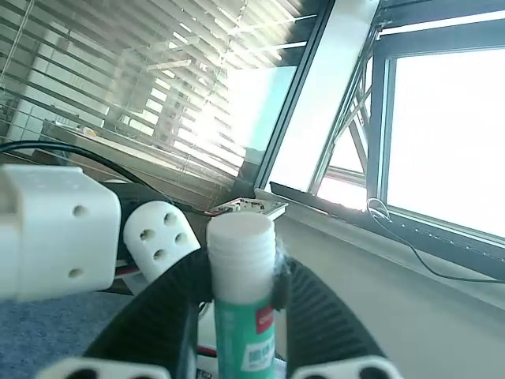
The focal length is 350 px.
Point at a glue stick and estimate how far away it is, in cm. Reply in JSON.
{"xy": [239, 343], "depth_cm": 11.4}
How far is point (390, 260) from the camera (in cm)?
52.9
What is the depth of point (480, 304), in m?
0.433
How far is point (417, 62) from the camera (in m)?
0.866
